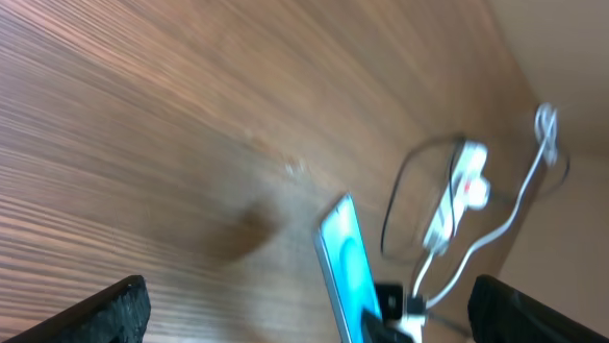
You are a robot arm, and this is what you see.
the surface at 249,225 minus the surface at 83,316 depth: 313 mm.
depth gap the surface at 558,272 vs the surface at 417,278: 165 mm.
depth to the surface at 433,280: 671 mm.
the surface at 579,191 distance from the surface at 249,225: 861 mm.
the surface at 579,191 depth: 814 mm.
